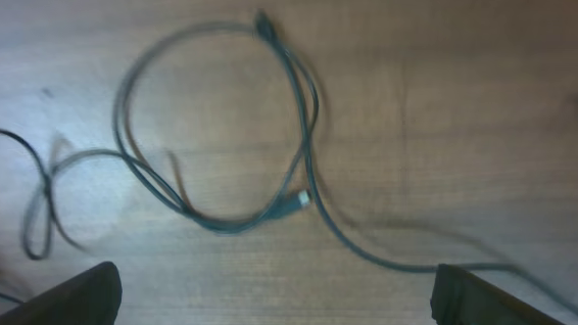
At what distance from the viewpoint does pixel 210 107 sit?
23.9 centimetres

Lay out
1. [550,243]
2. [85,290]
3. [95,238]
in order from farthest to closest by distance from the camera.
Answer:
1. [95,238]
2. [550,243]
3. [85,290]

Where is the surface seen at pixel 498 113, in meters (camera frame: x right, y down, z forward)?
(0.141, -0.033, 0.224)

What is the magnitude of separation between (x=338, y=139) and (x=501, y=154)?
0.357 feet

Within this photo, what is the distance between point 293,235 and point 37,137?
0.211 m

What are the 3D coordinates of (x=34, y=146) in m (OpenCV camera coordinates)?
(-0.197, -0.012, 0.249)

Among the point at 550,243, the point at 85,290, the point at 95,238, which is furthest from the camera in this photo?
the point at 95,238

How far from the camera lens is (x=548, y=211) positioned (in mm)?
219

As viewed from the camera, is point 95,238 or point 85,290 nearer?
point 85,290

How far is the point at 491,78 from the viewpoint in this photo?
225 mm

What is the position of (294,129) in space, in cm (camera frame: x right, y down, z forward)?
(0.4, -2.3, 23.4)

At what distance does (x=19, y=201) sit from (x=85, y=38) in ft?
0.446

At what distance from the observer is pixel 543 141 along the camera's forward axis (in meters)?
0.221

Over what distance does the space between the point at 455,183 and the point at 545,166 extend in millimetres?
59

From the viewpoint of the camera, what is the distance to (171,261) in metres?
0.238

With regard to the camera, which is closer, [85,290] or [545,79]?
[85,290]

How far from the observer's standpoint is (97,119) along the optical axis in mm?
246

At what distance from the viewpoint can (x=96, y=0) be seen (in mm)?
249

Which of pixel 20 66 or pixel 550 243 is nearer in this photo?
pixel 550 243

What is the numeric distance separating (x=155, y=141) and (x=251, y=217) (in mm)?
90

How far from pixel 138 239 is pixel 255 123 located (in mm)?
121

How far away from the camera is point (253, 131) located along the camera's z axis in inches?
9.31

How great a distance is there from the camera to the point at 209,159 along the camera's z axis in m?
0.238
